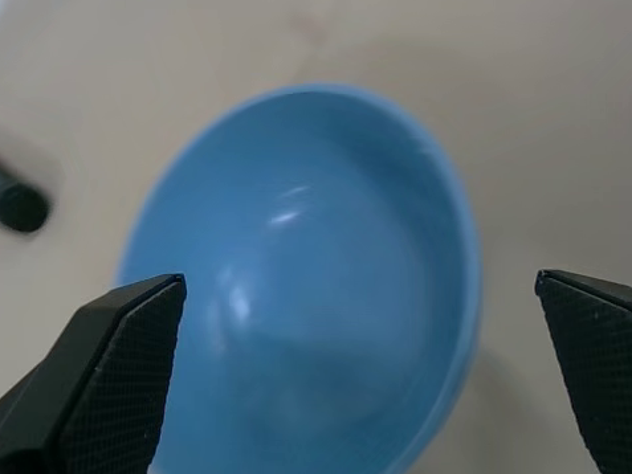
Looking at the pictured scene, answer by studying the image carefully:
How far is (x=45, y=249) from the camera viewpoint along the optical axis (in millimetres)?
350

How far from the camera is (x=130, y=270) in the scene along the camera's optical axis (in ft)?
0.66

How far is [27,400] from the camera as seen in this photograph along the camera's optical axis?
0.200 feet

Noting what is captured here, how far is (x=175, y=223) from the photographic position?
0.21 m

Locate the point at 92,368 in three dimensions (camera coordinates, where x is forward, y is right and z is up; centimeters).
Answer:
(6.6, -2.9, -1.7)

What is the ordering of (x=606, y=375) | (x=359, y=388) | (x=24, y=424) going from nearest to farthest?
(x=24, y=424) < (x=606, y=375) < (x=359, y=388)

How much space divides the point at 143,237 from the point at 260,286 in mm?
50

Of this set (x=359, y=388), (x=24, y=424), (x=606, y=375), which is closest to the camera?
(x=24, y=424)

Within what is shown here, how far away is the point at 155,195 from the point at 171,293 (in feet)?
0.40

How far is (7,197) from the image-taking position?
13.95 inches

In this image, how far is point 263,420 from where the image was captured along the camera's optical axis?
0.19 meters

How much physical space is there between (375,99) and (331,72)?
0.339 ft

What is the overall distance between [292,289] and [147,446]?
12.5 cm

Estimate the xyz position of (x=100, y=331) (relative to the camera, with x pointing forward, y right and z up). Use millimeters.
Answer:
(71, -30, -13)

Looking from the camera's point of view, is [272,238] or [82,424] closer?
[82,424]

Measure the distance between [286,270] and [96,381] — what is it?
14.5 cm

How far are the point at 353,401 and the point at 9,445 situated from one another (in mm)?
132

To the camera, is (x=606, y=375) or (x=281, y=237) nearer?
(x=606, y=375)

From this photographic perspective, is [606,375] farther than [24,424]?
Yes

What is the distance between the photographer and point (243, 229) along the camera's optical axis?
8.46 inches

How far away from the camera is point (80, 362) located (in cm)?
6.6

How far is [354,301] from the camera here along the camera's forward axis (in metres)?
0.19

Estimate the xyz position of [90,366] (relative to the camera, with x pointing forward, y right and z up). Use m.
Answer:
(0.066, -0.029, -0.016)
